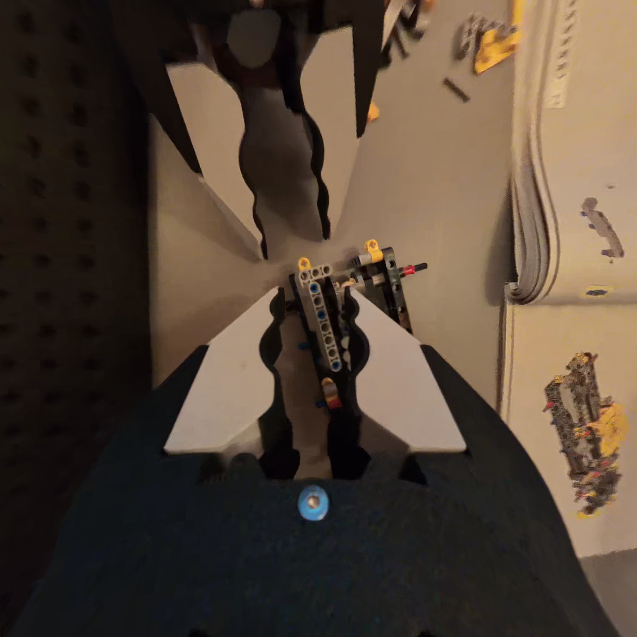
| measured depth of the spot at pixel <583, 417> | 24.0 cm |
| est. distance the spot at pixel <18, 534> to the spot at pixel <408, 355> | 28.0 cm |
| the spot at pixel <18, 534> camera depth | 17.8 cm |
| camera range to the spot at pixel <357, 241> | 20.0 cm |
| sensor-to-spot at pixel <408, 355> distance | 8.9 cm |
